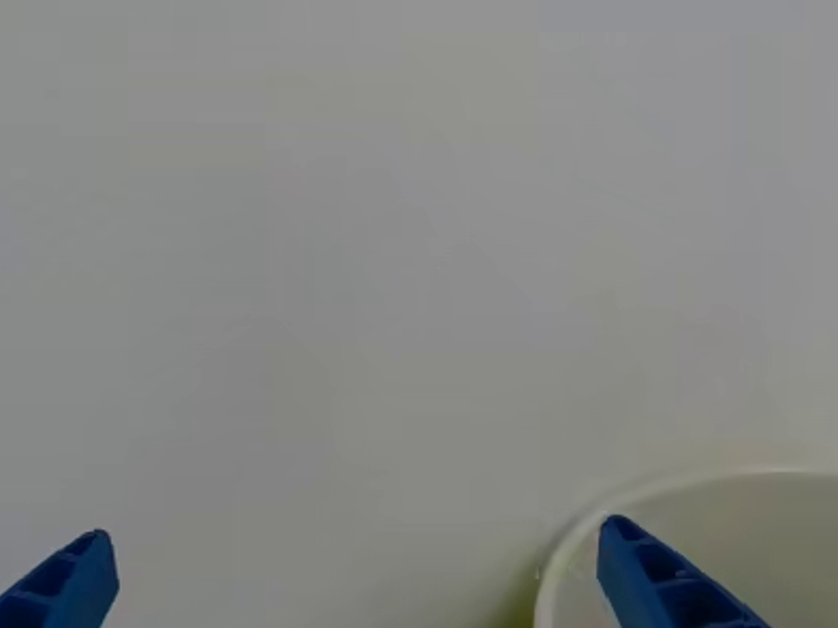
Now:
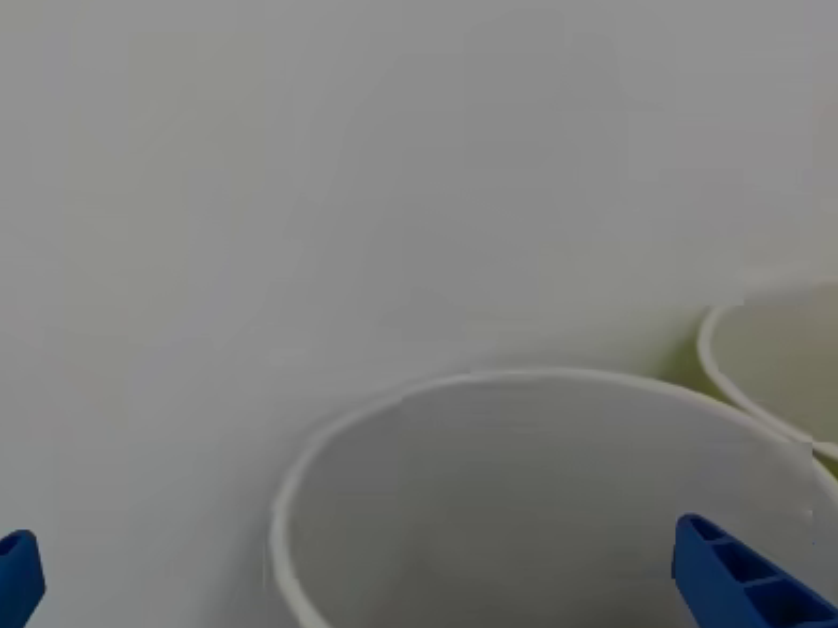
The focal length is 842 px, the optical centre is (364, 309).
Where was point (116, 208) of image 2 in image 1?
out of view
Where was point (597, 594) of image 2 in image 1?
out of view
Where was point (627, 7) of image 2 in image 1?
[392, 129]
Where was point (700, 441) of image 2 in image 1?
out of view
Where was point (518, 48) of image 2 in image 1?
[200, 211]
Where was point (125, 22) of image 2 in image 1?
out of view
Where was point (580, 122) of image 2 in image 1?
[327, 317]
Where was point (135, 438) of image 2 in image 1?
out of view
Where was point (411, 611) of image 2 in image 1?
out of view
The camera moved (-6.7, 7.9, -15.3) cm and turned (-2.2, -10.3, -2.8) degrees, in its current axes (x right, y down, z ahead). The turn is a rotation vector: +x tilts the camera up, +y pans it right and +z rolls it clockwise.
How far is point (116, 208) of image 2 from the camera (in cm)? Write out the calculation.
Match in image 1: out of view, so can't triangulate
Depth: about 30.8 cm
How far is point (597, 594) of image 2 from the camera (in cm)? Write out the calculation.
Match in image 1: out of view, so can't triangulate
Depth: about 39.5 cm
